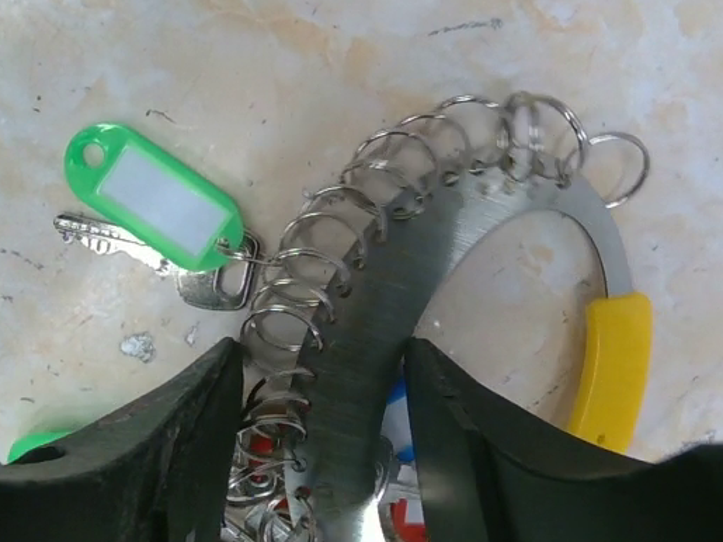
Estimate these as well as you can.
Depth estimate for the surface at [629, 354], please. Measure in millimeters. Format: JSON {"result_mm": 156}
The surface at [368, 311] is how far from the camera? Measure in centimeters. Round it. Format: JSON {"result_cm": 14}
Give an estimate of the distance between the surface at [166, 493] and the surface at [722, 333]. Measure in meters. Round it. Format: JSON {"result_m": 0.16}
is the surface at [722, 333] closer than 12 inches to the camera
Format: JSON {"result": true}
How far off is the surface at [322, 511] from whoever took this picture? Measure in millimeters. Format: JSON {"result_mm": 140}
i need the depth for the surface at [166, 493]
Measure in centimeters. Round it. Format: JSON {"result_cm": 8}
